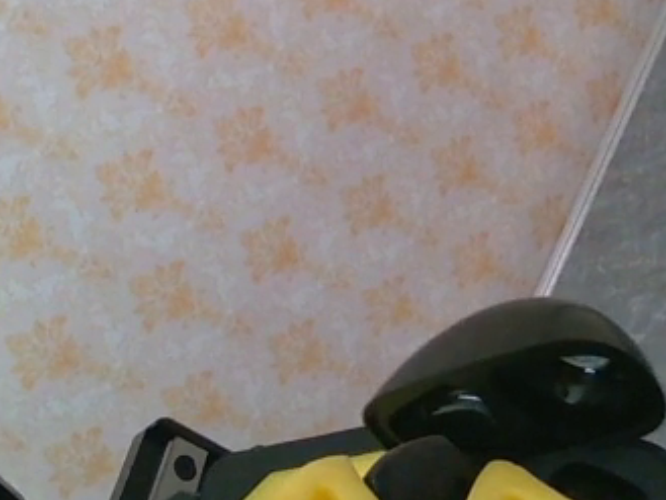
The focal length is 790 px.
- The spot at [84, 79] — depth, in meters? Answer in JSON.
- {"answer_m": 0.612}
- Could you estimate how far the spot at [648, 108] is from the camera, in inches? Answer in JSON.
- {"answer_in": 26.1}
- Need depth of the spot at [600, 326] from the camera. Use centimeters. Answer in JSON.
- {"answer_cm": 9.7}
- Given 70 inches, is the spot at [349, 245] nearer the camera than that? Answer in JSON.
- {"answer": true}
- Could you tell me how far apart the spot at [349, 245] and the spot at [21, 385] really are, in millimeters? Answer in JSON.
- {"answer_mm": 278}
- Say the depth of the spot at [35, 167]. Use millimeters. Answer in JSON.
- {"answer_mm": 610}
